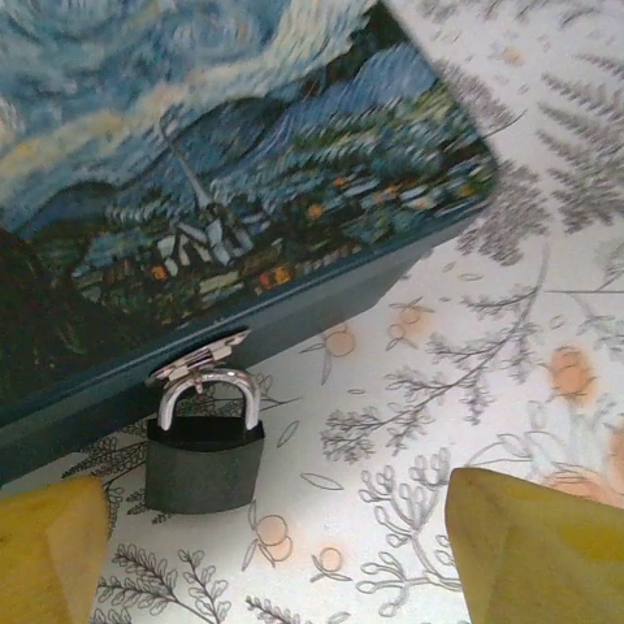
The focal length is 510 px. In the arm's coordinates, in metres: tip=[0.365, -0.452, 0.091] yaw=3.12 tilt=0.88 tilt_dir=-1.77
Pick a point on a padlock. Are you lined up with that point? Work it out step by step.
Padlock: at (206, 449)
Where the gripper would land if lowered vertically: (236, 509)
Gap right in the picture: about -0.010 m
Gap up in the picture: about 0.014 m
Picture right, in the arm's axes = (cos(yaw), sin(yaw)) = (cos(3.12), sin(3.12)) = (-1.000, 0.022)
Picture up, in the arm's axes = (-sin(yaw), cos(yaw)) = (-0.022, -1.000)
Move = gap right * picture right + gap up * picture up = -0.010 * (-1.000, 0.022) + 0.014 * (-0.022, -1.000) = (0.010, -0.014) m
Goal = tip + move = (0.365, -0.452) + (0.010, -0.014) = (0.375, -0.466) m
Distance to move = sqrt(0.010^2 + (-0.014)^2) = 0.017 m
Lined up (within 0.02 m)? 0.017 < 0.02, so yes
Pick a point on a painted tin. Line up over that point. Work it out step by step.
Painted tin: at (107, 195)
Where the gripper would land if lowered vertically: (236, 509)
Gap right in the picture: about -0.035 m
Gap up in the picture: about 0.056 m
Picture right, in the arm's axes = (cos(yaw), sin(yaw)) = (cos(3.12), sin(3.12)) = (-1.000, 0.022)
Picture up, in the arm's axes = (-sin(yaw), cos(yaw)) = (-0.022, -1.000)
Move = gap right * picture right + gap up * picture up = -0.035 * (-1.000, 0.022) + 0.056 * (-0.022, -1.000) = (0.034, -0.057) m
Goal = tip + move = (0.365, -0.452) + (0.034, -0.057) = (0.399, -0.509) m
Distance to move = sqrt(0.034^2 + (-0.057)^2) = 0.066 m
Lined up already (within 0.02 m)? 0.066 >= 0.02, so no
